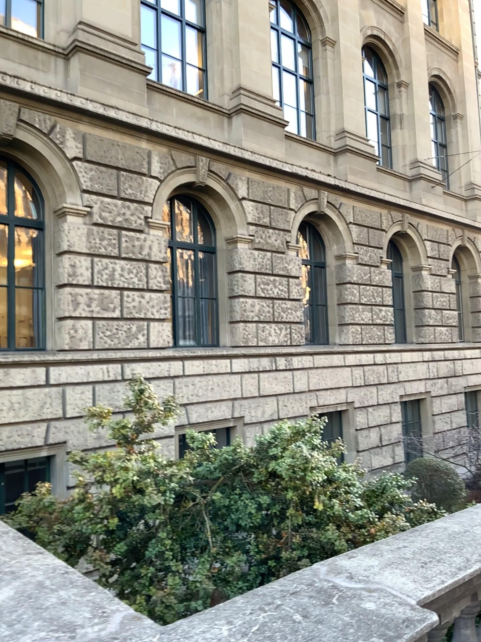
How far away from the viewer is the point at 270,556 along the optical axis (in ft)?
9.26

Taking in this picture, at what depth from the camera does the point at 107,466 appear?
8.50 ft

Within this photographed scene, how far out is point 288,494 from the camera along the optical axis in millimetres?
2783

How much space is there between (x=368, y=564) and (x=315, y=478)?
4.07 ft

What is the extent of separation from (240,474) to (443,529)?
4.70 feet

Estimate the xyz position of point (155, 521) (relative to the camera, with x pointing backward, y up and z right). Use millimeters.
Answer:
(-2678, -1039, -422)

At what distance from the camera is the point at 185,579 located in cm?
257

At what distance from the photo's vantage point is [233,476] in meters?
3.08

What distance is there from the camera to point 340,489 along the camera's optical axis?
2.89 metres

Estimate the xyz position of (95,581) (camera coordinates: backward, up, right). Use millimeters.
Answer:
(-2711, -1357, -732)

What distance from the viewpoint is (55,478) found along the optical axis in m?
3.42

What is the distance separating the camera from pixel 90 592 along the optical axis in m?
1.40

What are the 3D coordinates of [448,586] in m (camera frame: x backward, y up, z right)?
(-1.47, -0.75, 0.57)

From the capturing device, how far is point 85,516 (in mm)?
2758
